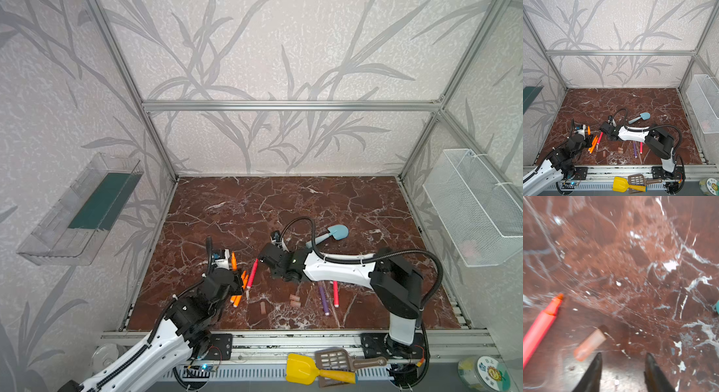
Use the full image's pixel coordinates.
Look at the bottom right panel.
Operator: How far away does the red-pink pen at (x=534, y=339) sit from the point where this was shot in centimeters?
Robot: I'd estimate 12.5 centimetres.
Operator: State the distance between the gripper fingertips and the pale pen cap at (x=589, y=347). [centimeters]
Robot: 5.5 centimetres away.
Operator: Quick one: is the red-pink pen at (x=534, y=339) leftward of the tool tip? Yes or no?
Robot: Yes.
